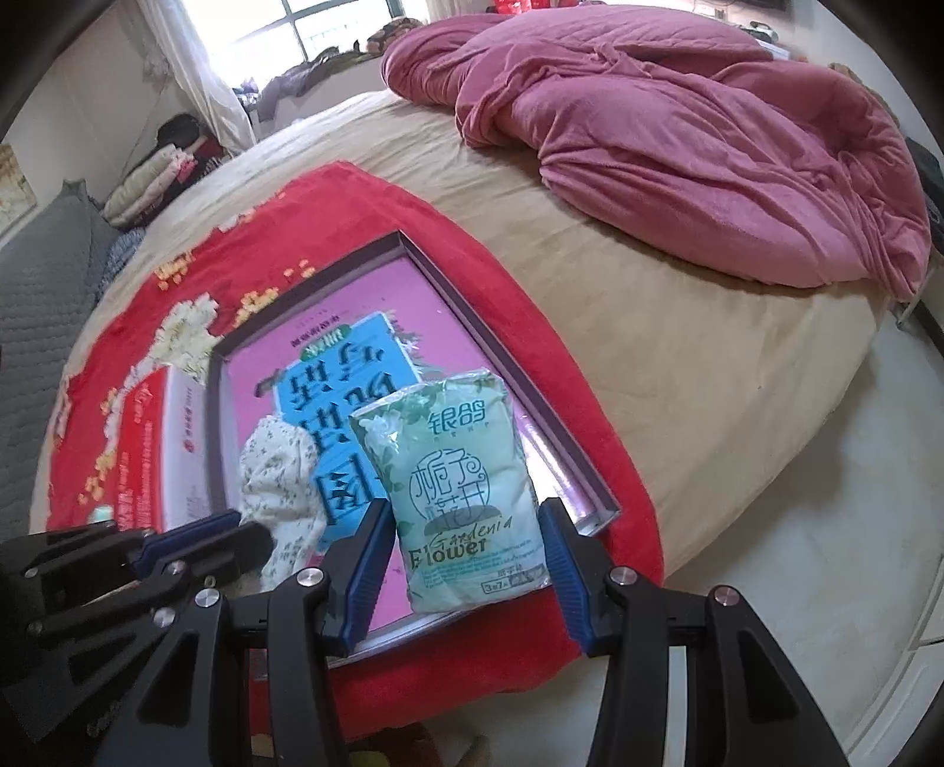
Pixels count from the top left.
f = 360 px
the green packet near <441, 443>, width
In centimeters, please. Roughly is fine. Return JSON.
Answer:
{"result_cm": 4}
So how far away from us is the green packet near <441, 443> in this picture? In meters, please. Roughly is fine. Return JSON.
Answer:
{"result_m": 0.11}
